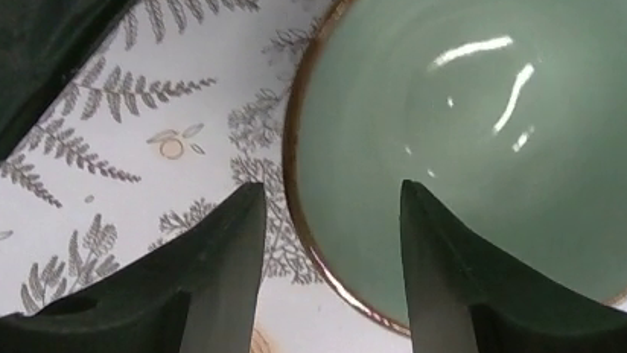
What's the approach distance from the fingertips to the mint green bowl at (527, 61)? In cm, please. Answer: 5.1
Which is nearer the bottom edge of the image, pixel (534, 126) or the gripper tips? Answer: the gripper tips
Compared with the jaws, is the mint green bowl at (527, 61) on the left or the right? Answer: right
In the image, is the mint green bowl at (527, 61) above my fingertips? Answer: yes
